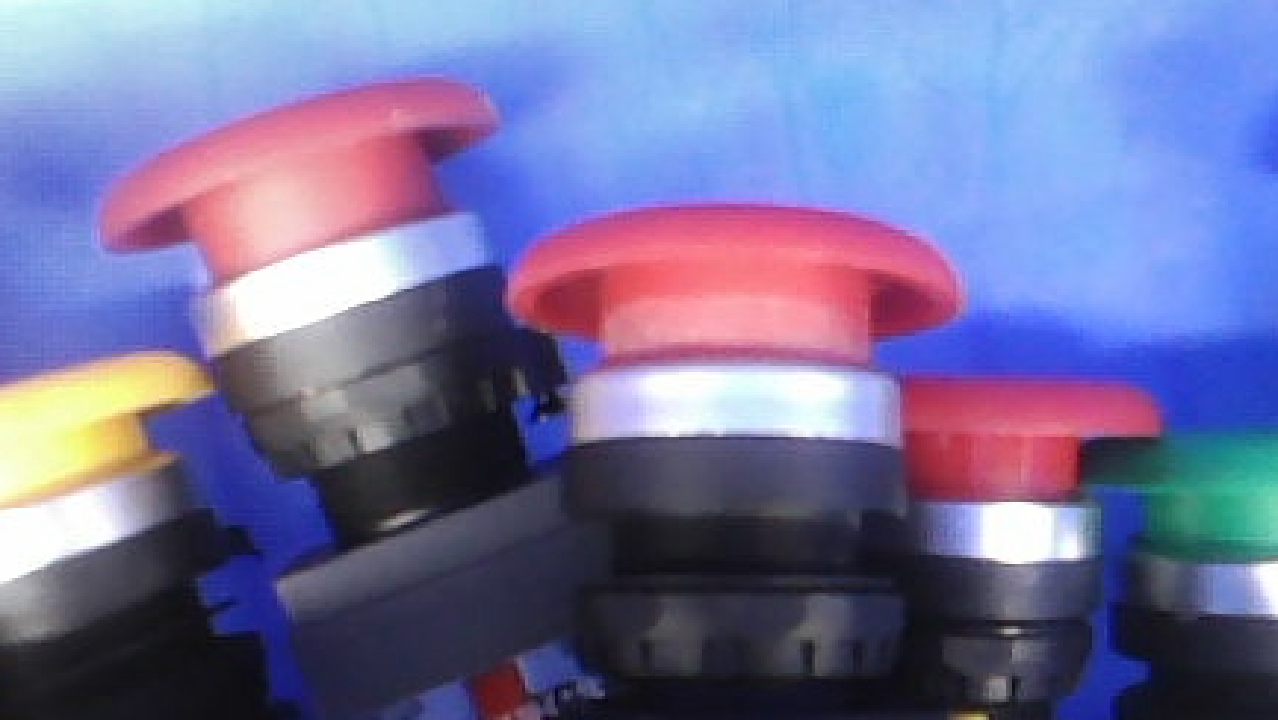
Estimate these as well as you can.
Query: Horizontally speaking, does the red button at 323,169 need to move left or right to be in the middle of the image?
Result: Right
Query: Relative to the photo, should the yellow button at 39,435 be pushed down or up so it arrives at the red button at 323,169?
Result: Up
Query: To end up at the yellow button at 39,435, should the red button at 323,169 be nudged left or right?
Result: Left
Query: Is the width of the red button at 323,169 shorter than 3 cm?
Result: Yes
